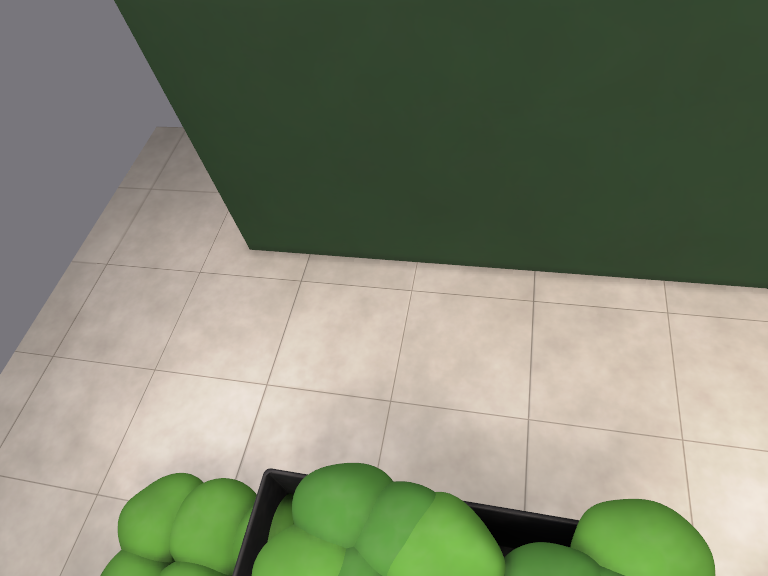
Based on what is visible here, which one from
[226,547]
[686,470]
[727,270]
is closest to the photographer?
[226,547]

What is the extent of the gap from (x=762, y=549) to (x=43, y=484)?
2424 mm

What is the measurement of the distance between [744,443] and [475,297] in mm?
1035

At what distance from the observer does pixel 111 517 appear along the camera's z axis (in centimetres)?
186.7

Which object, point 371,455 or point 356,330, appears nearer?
point 371,455

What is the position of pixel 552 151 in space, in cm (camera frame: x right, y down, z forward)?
(53.8, -43.6, 168.7)

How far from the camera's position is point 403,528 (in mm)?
1186

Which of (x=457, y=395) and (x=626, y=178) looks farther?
(x=457, y=395)

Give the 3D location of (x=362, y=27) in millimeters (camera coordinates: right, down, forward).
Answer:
(-59, -719, 1459)

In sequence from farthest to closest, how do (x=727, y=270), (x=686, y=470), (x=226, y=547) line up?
(x=727, y=270) → (x=686, y=470) → (x=226, y=547)

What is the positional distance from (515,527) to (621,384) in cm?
73.5

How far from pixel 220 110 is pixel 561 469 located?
1.673 meters

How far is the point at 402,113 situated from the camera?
5.492 feet

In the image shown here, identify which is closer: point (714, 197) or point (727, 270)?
point (714, 197)

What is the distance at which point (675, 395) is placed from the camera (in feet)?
6.073

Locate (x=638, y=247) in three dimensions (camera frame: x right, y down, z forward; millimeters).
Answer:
(954, -152, 1980)

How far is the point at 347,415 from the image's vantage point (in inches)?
77.42

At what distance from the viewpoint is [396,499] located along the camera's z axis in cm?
124.1

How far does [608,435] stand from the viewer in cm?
180.4

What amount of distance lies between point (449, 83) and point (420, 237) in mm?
738

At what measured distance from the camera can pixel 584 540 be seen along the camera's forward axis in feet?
3.882

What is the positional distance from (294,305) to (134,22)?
46.14 inches

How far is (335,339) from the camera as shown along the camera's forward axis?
215.7 cm
